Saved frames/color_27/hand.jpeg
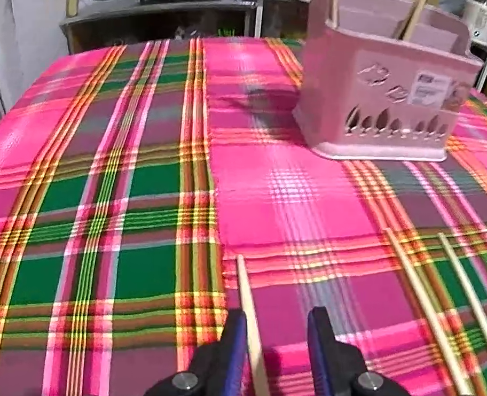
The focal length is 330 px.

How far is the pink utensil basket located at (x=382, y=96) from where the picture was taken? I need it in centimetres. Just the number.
23.5

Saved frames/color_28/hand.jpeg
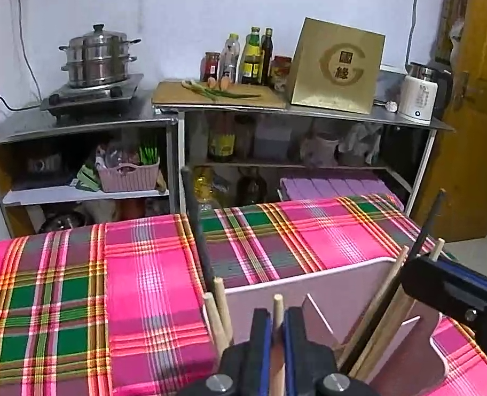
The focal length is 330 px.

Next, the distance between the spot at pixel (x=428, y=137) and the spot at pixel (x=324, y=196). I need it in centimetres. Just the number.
52.5

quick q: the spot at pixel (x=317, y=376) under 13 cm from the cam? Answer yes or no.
Yes.

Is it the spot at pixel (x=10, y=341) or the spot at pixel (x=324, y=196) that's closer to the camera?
spot at pixel (x=10, y=341)

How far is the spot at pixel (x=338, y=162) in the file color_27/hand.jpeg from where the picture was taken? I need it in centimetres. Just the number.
26.3

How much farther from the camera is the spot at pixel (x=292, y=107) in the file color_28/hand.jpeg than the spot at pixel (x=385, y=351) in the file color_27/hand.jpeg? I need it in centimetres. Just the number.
94.2

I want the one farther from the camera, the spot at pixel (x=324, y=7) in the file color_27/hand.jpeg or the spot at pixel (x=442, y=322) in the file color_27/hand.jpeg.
spot at pixel (x=324, y=7) in the file color_27/hand.jpeg

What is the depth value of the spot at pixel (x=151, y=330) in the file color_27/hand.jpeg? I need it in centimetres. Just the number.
15.2

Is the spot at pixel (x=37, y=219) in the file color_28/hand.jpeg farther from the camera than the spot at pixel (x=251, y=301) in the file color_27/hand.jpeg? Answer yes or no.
Yes.

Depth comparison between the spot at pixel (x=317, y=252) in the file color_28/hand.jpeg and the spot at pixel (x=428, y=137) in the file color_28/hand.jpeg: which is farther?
spot at pixel (x=428, y=137) in the file color_28/hand.jpeg

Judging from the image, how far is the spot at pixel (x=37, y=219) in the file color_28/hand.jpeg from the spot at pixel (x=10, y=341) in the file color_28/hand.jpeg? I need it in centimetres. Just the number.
115.0

